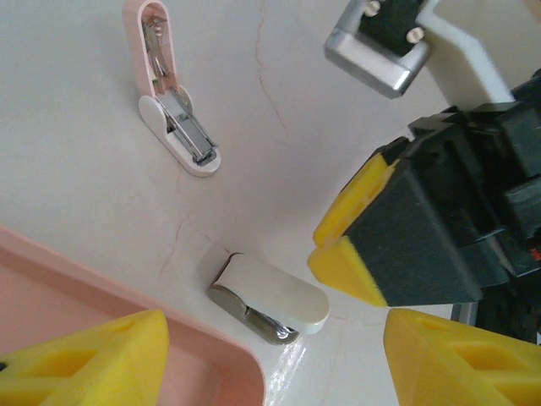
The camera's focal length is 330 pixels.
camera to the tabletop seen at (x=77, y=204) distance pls Estimated at 0.189 m.
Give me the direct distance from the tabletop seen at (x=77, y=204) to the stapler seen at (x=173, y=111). Roughly 0.083 m in a straight line.
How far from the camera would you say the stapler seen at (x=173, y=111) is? Close to 0.219 m.
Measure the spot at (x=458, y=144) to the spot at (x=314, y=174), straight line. It comes to 0.171 m.
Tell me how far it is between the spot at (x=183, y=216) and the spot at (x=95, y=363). approx 0.155 m
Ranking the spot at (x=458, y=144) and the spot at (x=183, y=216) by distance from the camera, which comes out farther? The spot at (x=183, y=216), I'd say.
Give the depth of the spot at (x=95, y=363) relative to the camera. Estimated at 0.064 m.
